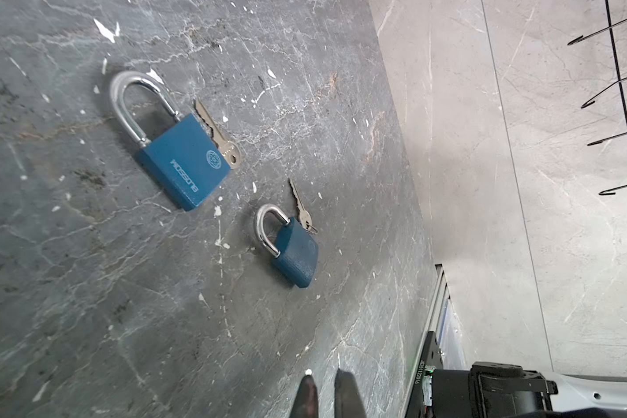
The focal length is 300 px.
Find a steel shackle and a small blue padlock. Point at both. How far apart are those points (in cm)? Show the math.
Steel shackle: at (125, 79), depth ≈ 13.4 cm
Small blue padlock: at (292, 249), depth ≈ 21.0 cm
Difference across the image ≈ 10.2 cm
Depth difference = 21.0 - 13.4 = 7.6 cm
Total distance = √(difference across the image² + depth difference²) = √(10.2² + 7.6²) = 12.7 cm
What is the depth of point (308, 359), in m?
0.225
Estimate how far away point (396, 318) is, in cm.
39.4
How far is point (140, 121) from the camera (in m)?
0.144
